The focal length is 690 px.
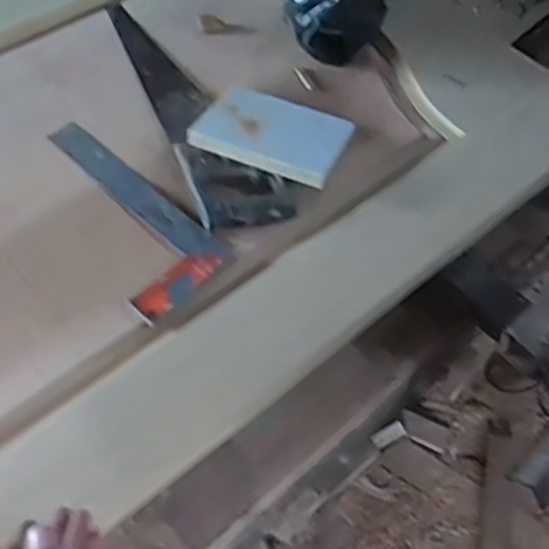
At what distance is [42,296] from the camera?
75.8 centimetres

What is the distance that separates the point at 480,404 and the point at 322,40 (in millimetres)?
1027

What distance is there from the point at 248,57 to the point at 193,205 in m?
0.29

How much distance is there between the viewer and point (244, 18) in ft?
3.35

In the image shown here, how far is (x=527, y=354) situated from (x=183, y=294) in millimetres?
376

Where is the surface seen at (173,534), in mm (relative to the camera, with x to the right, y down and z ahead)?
(-101, 261, 697)

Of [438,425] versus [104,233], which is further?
[438,425]

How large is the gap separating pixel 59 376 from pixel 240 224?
0.843ft

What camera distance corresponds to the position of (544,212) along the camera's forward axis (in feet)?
3.08

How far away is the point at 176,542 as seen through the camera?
2.266 feet

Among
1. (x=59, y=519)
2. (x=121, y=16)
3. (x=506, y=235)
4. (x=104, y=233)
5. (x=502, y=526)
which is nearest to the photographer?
(x=59, y=519)

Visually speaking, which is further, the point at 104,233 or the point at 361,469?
the point at 361,469

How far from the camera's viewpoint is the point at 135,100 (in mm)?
911

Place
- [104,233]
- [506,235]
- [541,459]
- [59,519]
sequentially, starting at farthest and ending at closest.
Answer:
[506,235] > [104,233] > [541,459] > [59,519]

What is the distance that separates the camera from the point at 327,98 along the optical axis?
0.96 meters

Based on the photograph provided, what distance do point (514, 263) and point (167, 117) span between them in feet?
1.61

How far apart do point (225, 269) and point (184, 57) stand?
1.238ft

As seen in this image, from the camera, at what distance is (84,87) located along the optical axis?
2.992 feet

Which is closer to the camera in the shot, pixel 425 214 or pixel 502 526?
pixel 425 214

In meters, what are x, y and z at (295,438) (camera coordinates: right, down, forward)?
(0.024, 0.184, 0.774)

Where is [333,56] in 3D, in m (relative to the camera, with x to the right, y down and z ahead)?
(0.083, -0.310, 0.970)

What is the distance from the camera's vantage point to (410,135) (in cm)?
91.5

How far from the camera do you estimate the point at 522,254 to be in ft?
2.96
